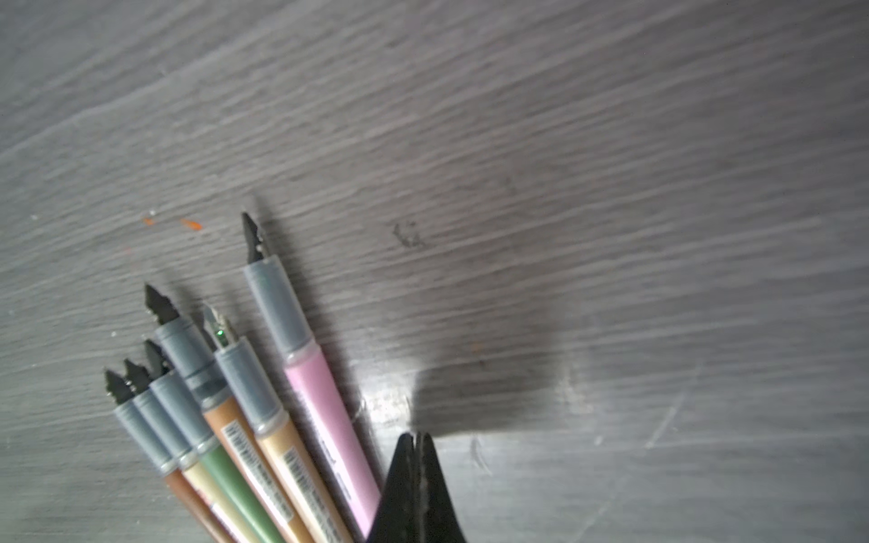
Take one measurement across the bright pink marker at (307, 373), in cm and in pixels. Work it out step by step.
Physical size ≈ 1.2 cm
Opposite edges: (289, 381), (327, 365)
Size in pixels = √((327 − 289)² + (381 − 365)²) = 41 px
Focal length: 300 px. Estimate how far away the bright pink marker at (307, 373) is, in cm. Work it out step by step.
Distance = focal length × physical size / size in pixels = 300 × 1.2 / 41 = 8.8 cm
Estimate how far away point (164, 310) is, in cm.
10.1
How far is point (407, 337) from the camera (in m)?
0.092
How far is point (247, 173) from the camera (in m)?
0.088
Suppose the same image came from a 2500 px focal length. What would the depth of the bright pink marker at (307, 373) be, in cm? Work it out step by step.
Distance = focal length × physical size / size in pixels = 2500 × 1.2 / 41 = 73.2 cm
